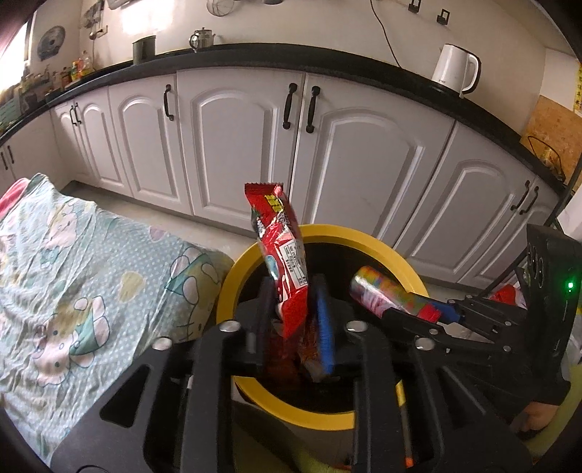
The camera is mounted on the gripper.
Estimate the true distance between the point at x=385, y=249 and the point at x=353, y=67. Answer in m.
0.398

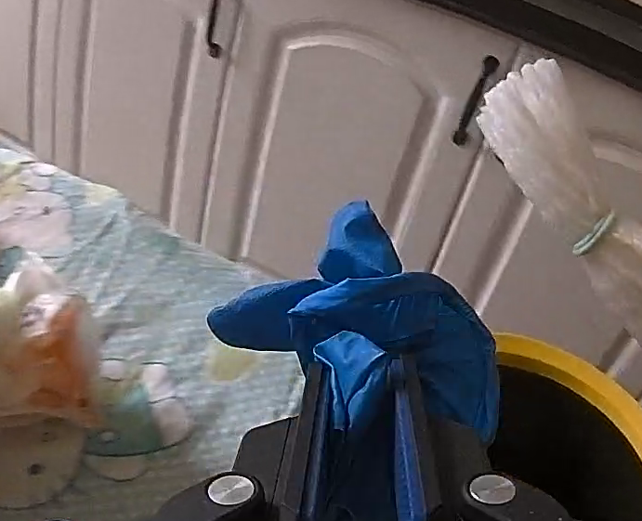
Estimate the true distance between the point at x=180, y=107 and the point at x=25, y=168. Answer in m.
0.536

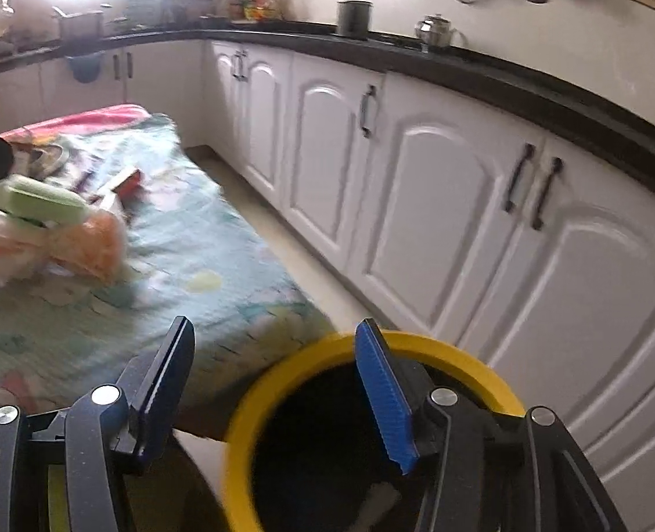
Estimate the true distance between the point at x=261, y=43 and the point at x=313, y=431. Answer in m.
1.171

